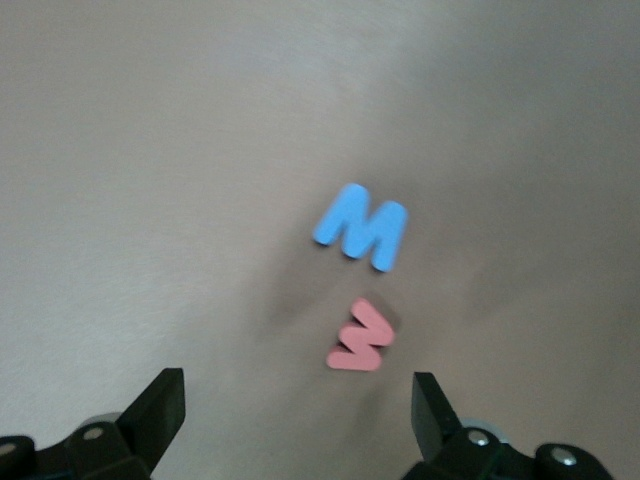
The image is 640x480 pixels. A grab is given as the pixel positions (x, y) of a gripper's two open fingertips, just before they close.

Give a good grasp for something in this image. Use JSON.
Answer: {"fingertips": [[318, 318], [405, 354]]}

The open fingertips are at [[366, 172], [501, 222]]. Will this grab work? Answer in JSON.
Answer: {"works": false, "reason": "misses"}

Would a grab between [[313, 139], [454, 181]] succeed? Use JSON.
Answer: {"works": false, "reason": "misses"}

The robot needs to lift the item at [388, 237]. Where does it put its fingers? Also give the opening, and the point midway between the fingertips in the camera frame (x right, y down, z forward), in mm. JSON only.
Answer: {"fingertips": [[304, 197], [420, 250]], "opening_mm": 59, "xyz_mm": [19, -9, 180]}

